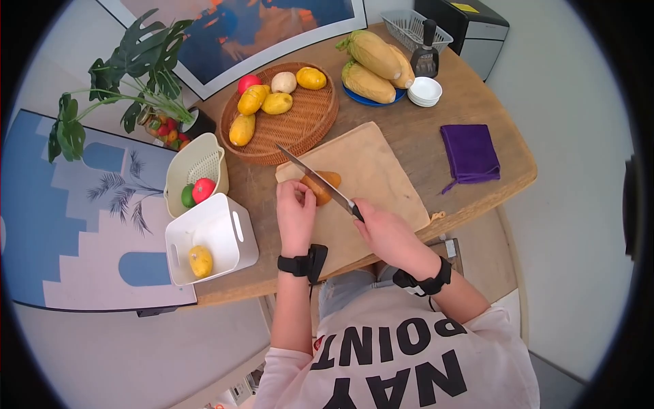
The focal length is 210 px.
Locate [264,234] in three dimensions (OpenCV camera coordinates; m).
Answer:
(-0.132, 0.064, 0.487)

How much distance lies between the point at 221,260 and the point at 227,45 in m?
0.685

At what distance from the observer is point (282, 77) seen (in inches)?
19.21

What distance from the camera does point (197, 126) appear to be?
0.702 m

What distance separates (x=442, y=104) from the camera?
1.483 feet

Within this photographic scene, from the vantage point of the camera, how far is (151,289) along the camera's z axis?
40.1 cm

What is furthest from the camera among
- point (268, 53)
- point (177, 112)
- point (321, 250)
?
point (268, 53)

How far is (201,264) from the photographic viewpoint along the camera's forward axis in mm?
447

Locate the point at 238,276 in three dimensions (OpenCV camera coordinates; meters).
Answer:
(-0.203, 0.171, 0.472)

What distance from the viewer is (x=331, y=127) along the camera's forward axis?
0.504 m

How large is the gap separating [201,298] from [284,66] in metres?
0.744

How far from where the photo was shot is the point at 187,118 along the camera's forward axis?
505mm

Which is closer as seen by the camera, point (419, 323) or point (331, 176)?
point (419, 323)

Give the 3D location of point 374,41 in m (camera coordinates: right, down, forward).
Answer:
(0.122, -0.367, 0.346)

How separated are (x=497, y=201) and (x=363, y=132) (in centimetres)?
37.7

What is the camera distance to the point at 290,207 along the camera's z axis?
344 millimetres

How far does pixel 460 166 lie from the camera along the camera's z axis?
15.80 inches

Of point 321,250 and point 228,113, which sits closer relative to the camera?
point 321,250

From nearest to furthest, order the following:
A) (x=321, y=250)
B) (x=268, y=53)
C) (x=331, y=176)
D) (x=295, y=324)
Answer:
(x=295, y=324) < (x=321, y=250) < (x=331, y=176) < (x=268, y=53)

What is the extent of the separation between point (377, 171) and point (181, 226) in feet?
1.725

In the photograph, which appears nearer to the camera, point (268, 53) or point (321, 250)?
point (321, 250)

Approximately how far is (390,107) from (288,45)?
1.471 feet

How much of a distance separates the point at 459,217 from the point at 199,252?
0.629 metres
